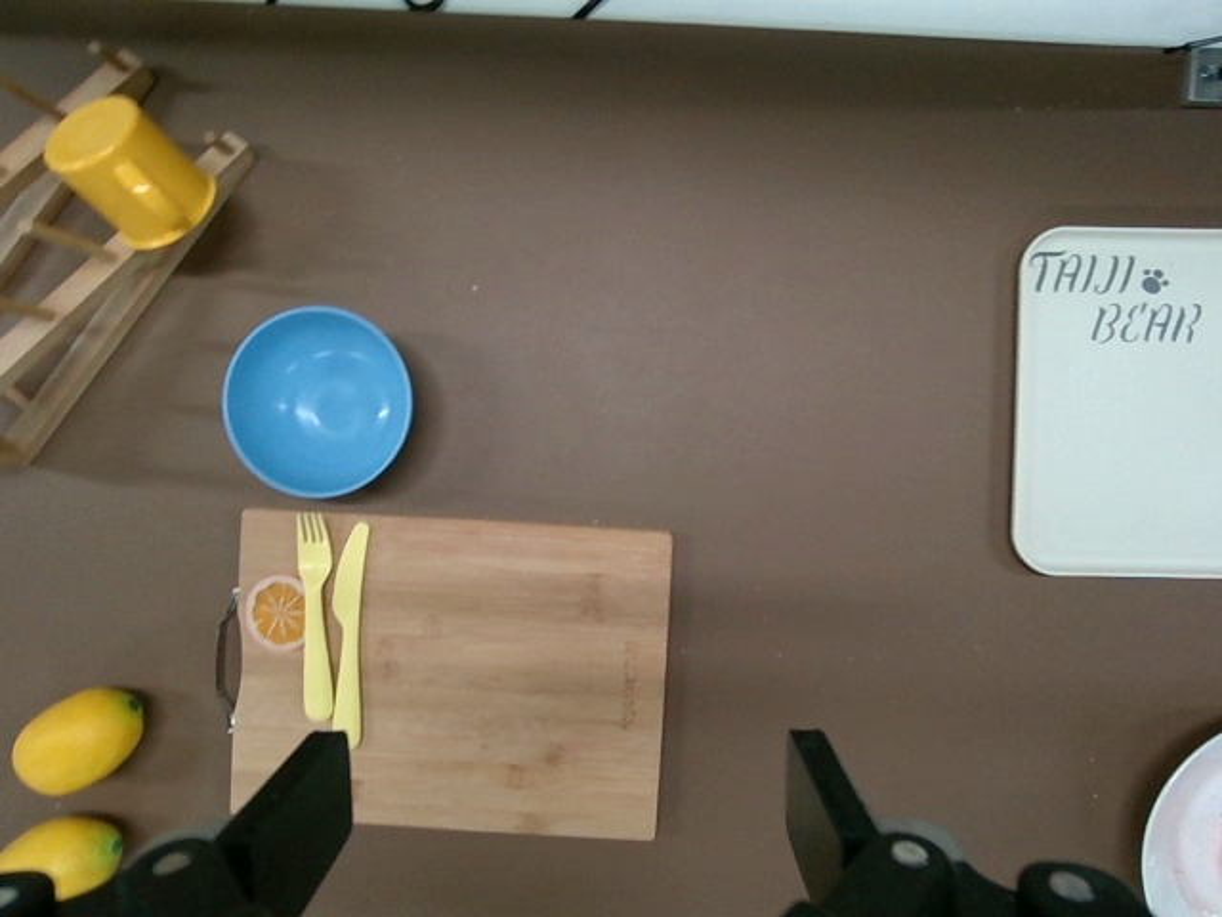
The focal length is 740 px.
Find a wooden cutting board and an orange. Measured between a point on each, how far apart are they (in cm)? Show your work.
Wooden cutting board: at (516, 639), depth ≈ 56.2 cm
Orange: at (273, 619), depth ≈ 56.1 cm
Gap across the image ≈ 18.6 cm
Depth gap = 56.2 − 56.1 = 0.1 cm
Straight-line distance = √(gap across the image² + depth gap²) = √(18.6² + 0.1²) = 18.6 cm
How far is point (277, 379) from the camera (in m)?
0.547
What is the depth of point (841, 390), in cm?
57.0
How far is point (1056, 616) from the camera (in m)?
0.570
